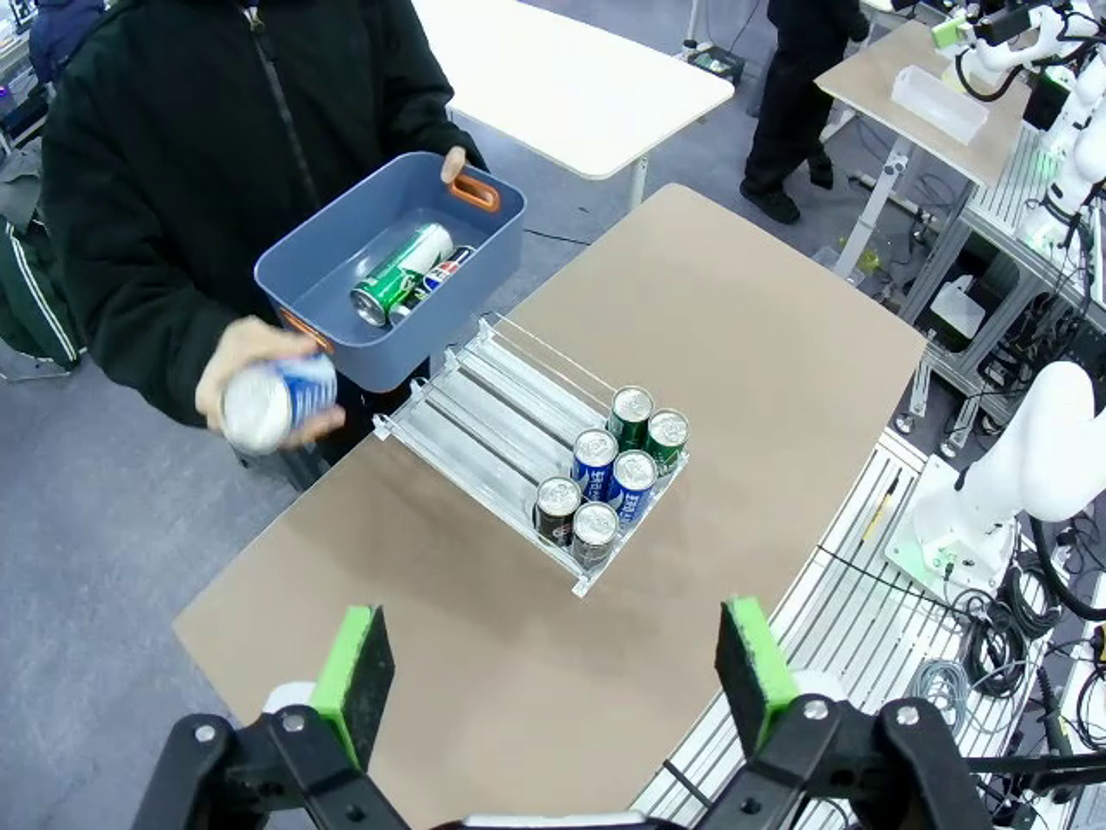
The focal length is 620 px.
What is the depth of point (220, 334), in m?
0.56
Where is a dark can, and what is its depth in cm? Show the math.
Pixel: (559, 493)
Edge pixels: (534, 506), (575, 514)
Size in the image = √((575 − 534)² + (514 − 506)²) = 42 px
Physical size ≈ 4.7 cm
Distance = focal length × physical size ÷ size in the image = 620 × 4.7 ÷ 42 = 69.4 cm
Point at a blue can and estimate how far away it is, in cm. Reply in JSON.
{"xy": [635, 471], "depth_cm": 70.5}
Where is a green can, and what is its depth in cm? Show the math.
Pixel: (398, 275)
Edge pixels: (360, 316), (446, 230)
Size in the image = √((446 − 360)² + (316 − 230)²) = 122 px
Physical size ≈ 13.7 cm
Distance = focal length × physical size ÷ size in the image = 620 × 13.7 ÷ 122 = 69.6 cm
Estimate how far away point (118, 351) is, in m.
0.56
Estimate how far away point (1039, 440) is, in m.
0.62
